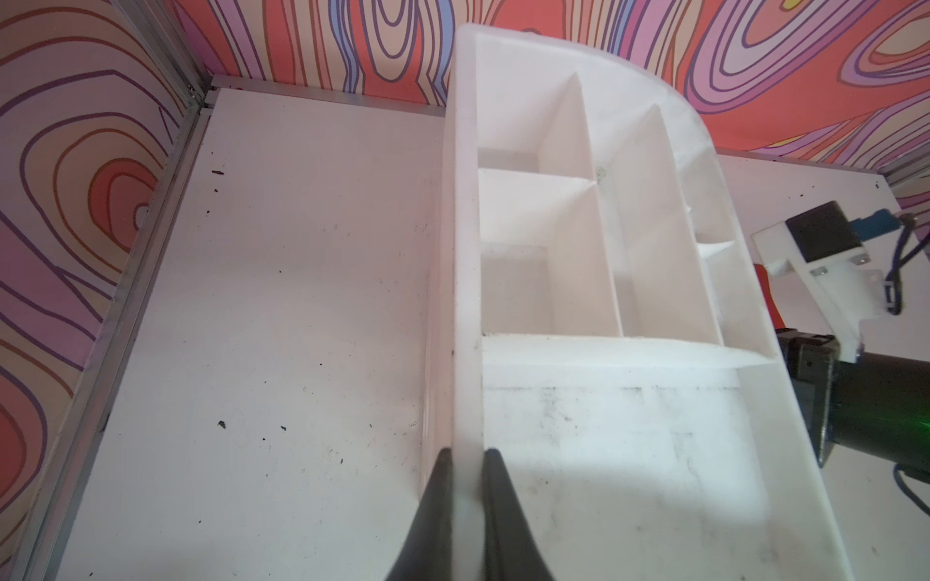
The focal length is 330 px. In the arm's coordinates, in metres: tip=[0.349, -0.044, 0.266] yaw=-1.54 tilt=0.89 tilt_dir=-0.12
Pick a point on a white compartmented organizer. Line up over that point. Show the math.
White compartmented organizer: pixel (605, 366)
Going straight down, the gripper lands at: (467, 468)
Error right in the picture ≈ 0.077 m
Error up in the picture ≈ 0.038 m
Picture right, in the arm's axes = (cos(yaw), sin(yaw)) = (cos(-1.54), sin(-1.54)) = (0.031, -1.000)
Picture up, in the arm's axes = (-sin(yaw), cos(yaw)) = (1.000, 0.031)
Move = error right · picture right + error up · picture up = 0.077 · (0.031, -1.000) + 0.038 · (1.000, 0.031) = (0.040, -0.076) m
Target = tip + move = (0.349, -0.044) + (0.040, -0.076) = (0.389, -0.120) m
Distance to move = √(0.040² + (-0.076)²) = 0.086 m
Lined up already (within 0.02 m)? 0.086 ≥ 0.02, so no
